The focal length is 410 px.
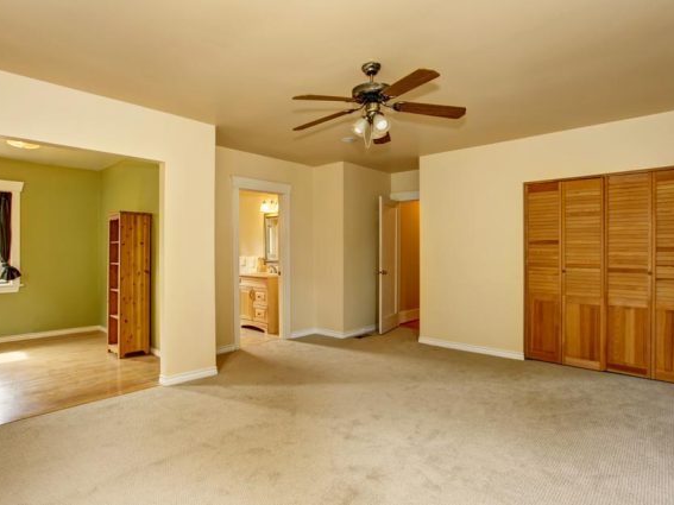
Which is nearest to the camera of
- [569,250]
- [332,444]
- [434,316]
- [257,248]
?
[332,444]

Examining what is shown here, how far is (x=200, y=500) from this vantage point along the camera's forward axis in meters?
2.07

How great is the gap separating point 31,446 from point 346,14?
3278 millimetres

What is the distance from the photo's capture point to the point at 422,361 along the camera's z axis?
15.4 ft

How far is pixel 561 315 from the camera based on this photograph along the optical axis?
464 cm

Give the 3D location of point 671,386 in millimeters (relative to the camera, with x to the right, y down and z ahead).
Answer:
(3055, 1231, 3914)

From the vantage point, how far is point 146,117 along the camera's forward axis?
363 cm

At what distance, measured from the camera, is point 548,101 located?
3622mm

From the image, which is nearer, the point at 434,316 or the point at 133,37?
the point at 133,37

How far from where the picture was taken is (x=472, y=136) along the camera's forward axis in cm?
463

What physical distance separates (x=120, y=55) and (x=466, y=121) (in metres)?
3.08

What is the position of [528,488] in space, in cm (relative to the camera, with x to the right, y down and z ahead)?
(102, 126, 224)

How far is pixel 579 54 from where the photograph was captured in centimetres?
276

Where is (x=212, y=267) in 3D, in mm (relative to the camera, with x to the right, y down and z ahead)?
(-1261, 156, 4102)

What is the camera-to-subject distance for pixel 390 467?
7.95 ft

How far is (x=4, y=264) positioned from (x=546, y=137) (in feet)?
23.1

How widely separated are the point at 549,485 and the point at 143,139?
12.8 ft

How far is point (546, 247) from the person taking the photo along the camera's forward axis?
15.5 ft

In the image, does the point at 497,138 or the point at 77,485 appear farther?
the point at 497,138

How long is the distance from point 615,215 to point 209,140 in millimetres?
4176

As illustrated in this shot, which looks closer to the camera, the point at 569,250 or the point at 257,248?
the point at 569,250

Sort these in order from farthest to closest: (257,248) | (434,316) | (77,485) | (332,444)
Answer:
1. (257,248)
2. (434,316)
3. (332,444)
4. (77,485)

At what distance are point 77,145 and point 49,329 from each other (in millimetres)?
3976
